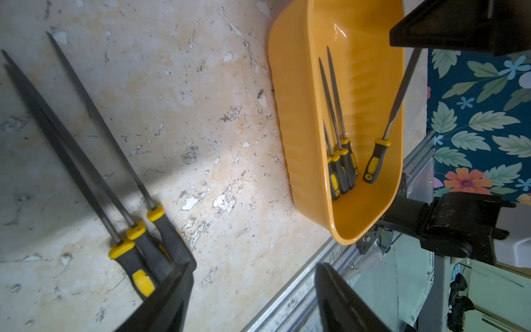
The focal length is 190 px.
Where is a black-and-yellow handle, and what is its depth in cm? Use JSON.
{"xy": [375, 163], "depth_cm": 24.9}
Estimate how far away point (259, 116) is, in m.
0.196
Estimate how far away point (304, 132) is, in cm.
17.1
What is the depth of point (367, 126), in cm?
26.7
